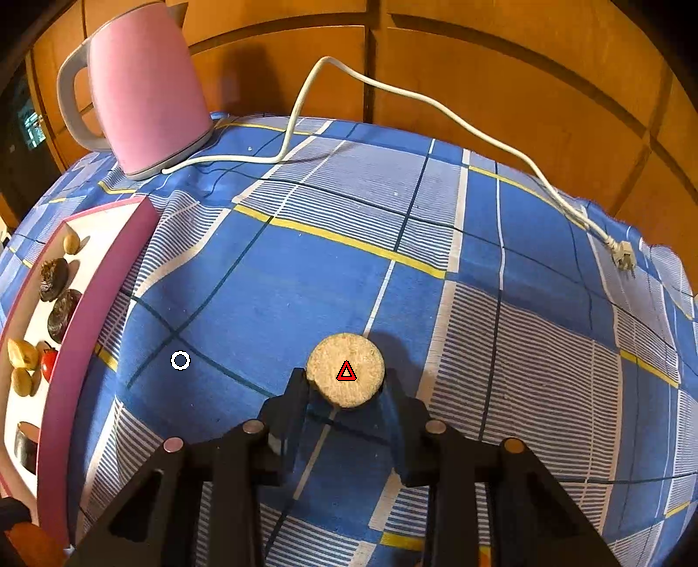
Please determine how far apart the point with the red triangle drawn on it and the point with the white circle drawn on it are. 0.091 meters
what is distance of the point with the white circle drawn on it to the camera 0.125 meters
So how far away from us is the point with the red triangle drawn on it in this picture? 0.110 meters
